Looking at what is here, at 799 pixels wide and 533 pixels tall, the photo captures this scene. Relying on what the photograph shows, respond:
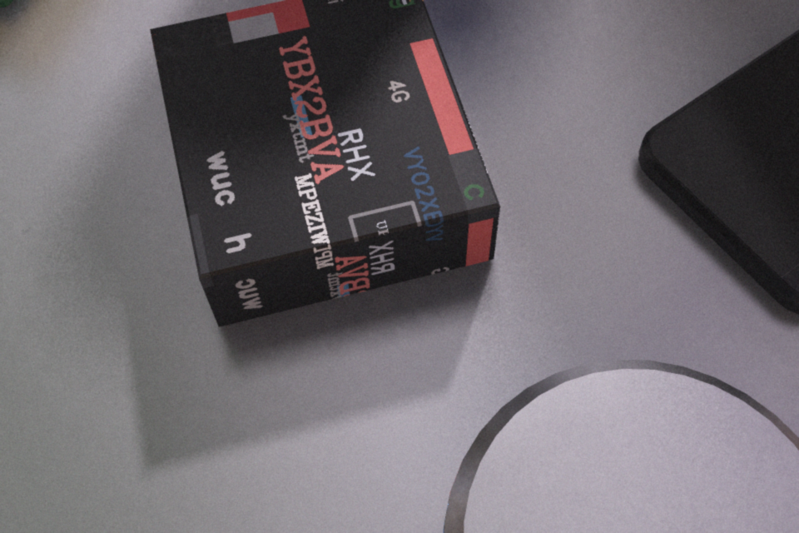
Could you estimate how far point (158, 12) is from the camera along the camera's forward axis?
32.5 cm

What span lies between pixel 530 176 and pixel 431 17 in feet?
0.22

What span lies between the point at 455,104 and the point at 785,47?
10.7cm

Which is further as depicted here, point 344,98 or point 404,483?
point 344,98

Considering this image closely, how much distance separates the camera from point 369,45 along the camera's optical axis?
0.28 m

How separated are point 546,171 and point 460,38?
55 mm

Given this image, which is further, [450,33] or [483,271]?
[450,33]

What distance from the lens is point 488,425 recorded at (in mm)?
224

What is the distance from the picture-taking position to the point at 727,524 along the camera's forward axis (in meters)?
0.21

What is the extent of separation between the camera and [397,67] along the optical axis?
27.6cm

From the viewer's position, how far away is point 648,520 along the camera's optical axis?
0.21 m

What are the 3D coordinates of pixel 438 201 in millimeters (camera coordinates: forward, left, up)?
(255, -10, 16)

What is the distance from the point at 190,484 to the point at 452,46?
0.505 ft

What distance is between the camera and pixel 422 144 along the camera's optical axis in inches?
10.38

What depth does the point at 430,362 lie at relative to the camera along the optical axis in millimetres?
265

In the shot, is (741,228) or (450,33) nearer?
(741,228)

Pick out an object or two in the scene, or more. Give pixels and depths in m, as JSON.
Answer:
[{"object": "box", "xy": [320, 152], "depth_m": 0.263}]

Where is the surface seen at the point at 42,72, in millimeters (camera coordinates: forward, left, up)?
(314, 110, 60)
